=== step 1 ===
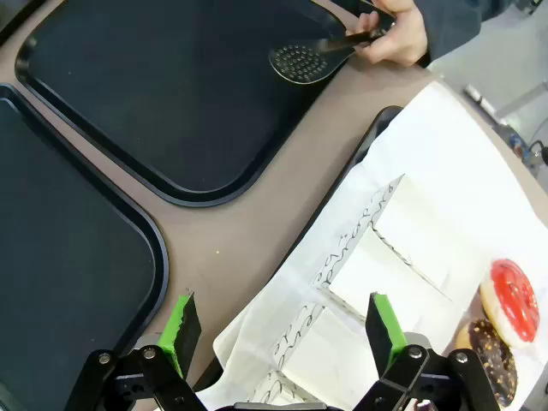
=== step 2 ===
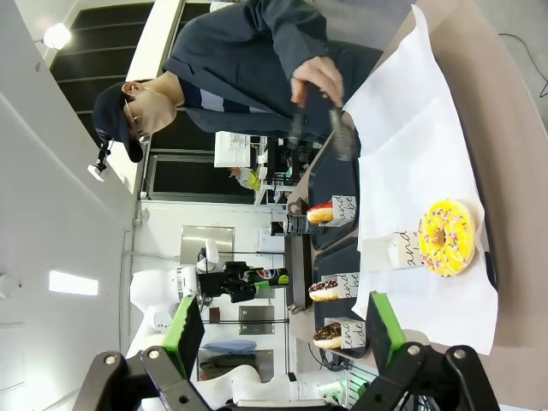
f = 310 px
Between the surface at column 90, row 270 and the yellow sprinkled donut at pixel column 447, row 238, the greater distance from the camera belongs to the surface at column 90, row 270.
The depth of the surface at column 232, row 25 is 61.9 cm.
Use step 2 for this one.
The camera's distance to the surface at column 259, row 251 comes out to 391.5 cm.
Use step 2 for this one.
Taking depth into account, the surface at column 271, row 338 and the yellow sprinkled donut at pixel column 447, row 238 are 369.2 cm apart.
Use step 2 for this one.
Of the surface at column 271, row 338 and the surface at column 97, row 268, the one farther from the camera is the surface at column 271, row 338.
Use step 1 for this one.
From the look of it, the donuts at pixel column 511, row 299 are 21.0 cm from the camera.
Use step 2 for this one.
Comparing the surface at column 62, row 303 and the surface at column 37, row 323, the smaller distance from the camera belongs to the surface at column 37, row 323.
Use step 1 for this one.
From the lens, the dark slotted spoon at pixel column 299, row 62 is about 29.0 cm away.
